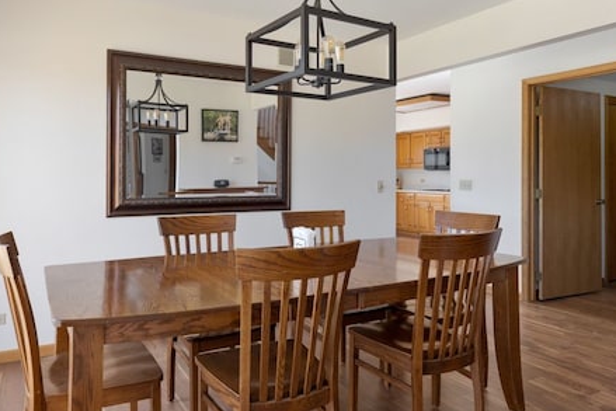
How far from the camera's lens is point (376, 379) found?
2.97 m

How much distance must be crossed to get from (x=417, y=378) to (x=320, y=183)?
2395 mm

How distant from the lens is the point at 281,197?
4.01 m

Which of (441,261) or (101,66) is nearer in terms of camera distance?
(441,261)

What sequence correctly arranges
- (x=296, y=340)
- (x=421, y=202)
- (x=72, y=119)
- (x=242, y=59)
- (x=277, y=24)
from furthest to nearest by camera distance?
(x=421, y=202) > (x=242, y=59) > (x=72, y=119) > (x=277, y=24) > (x=296, y=340)

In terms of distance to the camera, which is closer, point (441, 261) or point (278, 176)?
point (441, 261)

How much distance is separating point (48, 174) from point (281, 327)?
2.27 meters

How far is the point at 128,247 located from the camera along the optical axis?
11.2ft

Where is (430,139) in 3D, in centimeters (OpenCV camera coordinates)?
(217, -119, 900)

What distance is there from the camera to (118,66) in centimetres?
328

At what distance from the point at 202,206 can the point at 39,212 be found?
1096 millimetres

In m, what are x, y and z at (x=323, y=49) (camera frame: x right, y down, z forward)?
(0.06, -0.65, 2.05)

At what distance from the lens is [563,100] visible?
4.85m

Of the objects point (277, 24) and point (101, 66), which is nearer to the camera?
point (277, 24)

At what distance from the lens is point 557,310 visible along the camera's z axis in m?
4.50

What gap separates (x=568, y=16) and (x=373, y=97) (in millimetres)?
1748

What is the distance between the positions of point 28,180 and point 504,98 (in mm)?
4212

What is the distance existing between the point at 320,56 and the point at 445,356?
1.37m

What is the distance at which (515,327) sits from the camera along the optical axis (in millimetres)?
2520

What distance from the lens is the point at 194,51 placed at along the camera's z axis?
11.8 ft

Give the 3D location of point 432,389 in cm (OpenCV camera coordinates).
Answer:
(64, 94, 264)

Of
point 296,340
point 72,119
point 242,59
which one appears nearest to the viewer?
point 296,340

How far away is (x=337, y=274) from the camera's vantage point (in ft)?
5.48
